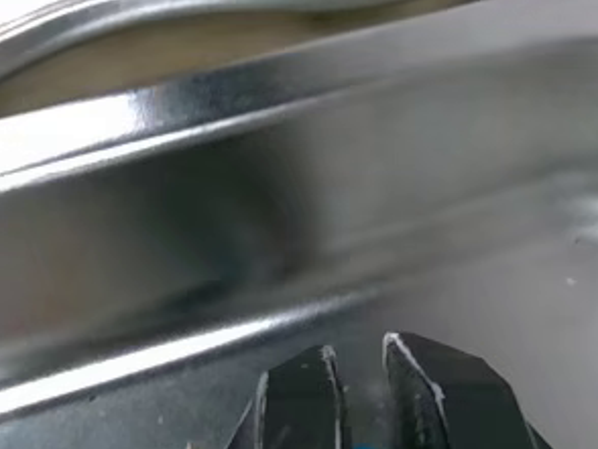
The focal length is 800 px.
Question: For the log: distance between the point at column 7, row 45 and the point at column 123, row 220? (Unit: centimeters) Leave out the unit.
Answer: 3.0

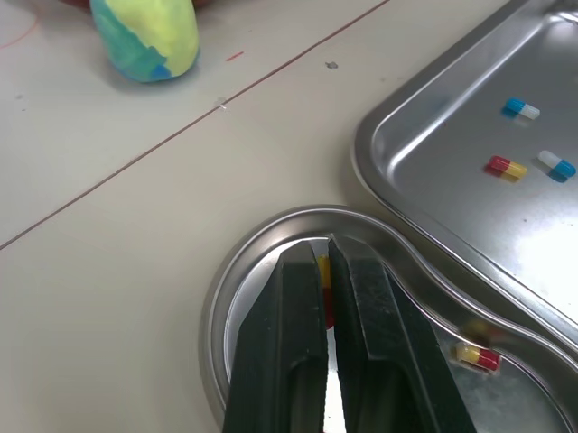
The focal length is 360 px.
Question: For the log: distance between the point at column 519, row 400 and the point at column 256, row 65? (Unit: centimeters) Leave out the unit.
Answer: 25.5

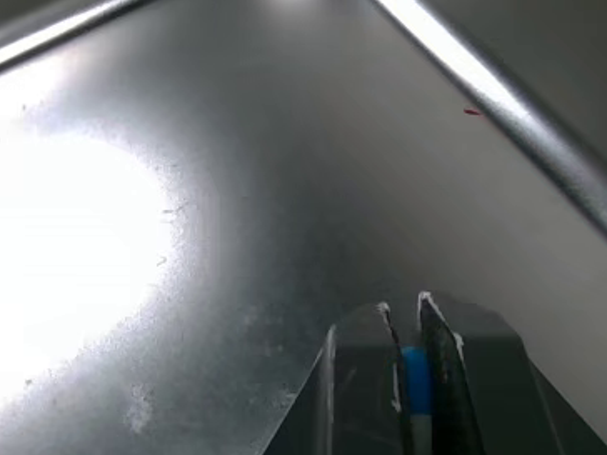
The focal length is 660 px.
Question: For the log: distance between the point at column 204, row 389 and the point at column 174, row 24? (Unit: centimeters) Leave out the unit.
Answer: 8.8

